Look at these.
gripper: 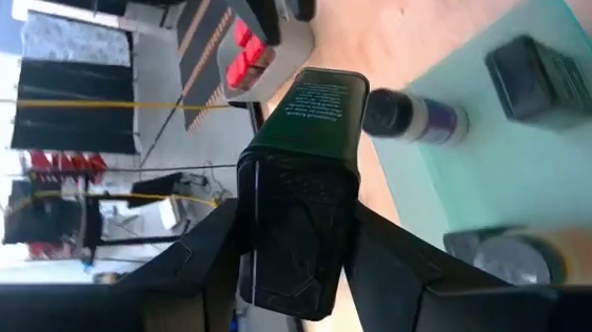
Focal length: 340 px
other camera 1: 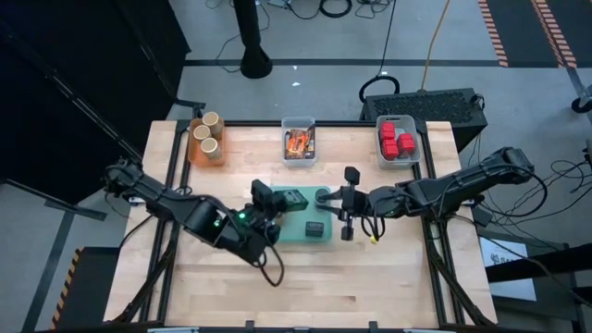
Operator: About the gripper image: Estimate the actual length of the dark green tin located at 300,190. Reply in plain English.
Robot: Along its longest axis, the dark green tin located at 300,190 measures 87 millimetres.
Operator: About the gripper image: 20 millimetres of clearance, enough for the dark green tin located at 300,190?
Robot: No.
